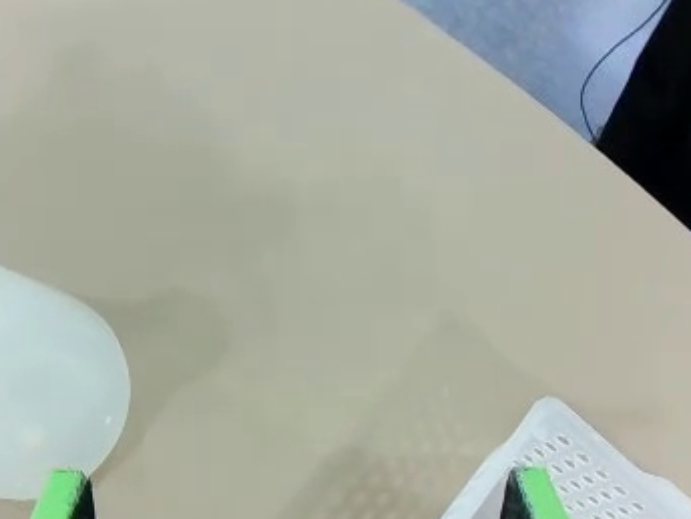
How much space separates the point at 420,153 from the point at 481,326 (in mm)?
110

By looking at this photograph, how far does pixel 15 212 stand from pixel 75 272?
0.053 m

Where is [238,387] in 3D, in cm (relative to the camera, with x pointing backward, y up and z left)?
(-35.3, -6.3, 5.3)

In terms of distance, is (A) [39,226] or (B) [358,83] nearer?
(A) [39,226]

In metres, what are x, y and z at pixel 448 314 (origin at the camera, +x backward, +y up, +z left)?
(-0.388, -0.029, -0.056)

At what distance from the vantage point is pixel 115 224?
37.6 cm

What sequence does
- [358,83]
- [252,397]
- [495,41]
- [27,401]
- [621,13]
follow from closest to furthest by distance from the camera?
1. [27,401]
2. [252,397]
3. [358,83]
4. [495,41]
5. [621,13]

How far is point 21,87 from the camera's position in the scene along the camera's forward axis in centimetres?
40.1

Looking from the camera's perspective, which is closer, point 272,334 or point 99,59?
point 272,334

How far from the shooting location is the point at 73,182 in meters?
0.382

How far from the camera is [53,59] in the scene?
41.2cm

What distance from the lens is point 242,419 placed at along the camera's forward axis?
0.347m

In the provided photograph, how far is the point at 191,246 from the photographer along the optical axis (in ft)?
1.243

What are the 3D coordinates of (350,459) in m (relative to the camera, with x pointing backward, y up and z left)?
(-0.348, -0.098, -0.003)

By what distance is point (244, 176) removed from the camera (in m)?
0.401

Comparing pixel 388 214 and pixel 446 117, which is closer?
pixel 388 214

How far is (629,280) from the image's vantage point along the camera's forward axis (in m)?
0.418

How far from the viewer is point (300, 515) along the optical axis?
1.093 ft

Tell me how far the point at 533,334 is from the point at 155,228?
214 millimetres

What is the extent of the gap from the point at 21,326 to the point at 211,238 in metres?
0.164

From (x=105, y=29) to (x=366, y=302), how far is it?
0.785ft

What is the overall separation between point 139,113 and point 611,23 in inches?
65.80

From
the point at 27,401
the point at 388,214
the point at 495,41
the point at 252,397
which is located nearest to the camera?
the point at 27,401
